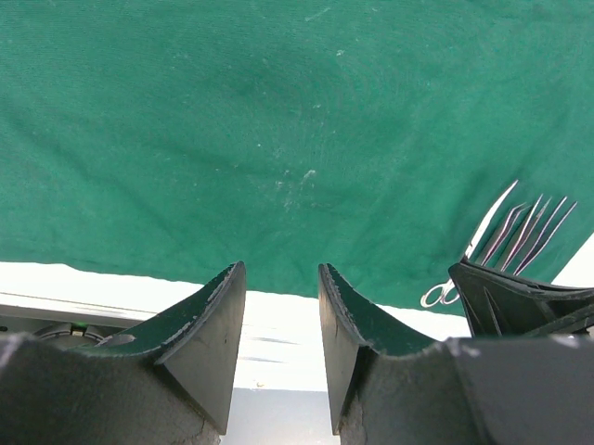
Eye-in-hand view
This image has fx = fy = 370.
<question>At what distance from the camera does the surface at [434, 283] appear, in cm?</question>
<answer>39.2 cm.</answer>
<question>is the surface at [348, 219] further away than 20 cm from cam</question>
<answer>Yes</answer>
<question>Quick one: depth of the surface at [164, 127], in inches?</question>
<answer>9.3 in from the camera.</answer>
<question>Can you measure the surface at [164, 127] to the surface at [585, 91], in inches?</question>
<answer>Best guess: 13.9 in.</answer>
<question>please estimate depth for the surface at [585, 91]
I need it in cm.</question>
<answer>31.6 cm from the camera.</answer>
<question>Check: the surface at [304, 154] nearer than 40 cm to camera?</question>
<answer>Yes</answer>
